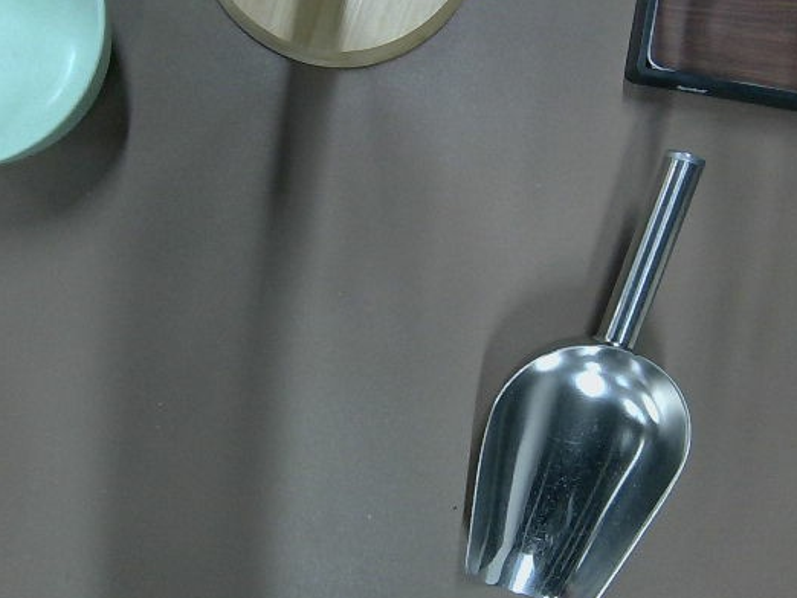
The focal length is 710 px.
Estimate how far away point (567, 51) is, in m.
0.376
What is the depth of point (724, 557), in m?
0.385
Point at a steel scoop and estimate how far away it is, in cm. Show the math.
Location: (579, 488)
Opposite edges: (555, 349), (689, 435)
Size in the image = √((689 - 555)² + (435 - 349)²) = 159 px
Physical size ≈ 7.8 cm
Distance = focal length × physical size / size in the image = 710 × 7.8 / 159 = 34.8 cm
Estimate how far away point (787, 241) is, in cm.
38.2
